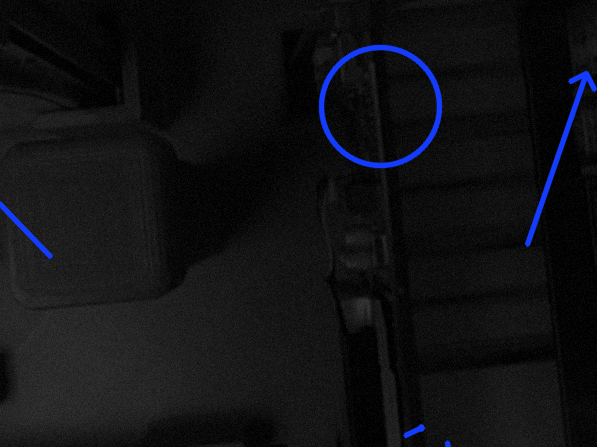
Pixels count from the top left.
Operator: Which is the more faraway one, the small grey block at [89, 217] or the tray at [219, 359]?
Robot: The tray.
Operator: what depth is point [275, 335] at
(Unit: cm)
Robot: 27.6cm.
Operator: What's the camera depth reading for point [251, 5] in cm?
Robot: 27.5cm.
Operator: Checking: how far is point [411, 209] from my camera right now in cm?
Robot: 28.0cm.
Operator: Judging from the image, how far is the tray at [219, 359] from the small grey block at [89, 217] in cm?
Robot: 15.0cm.
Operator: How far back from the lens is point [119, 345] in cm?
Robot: 27.8cm.
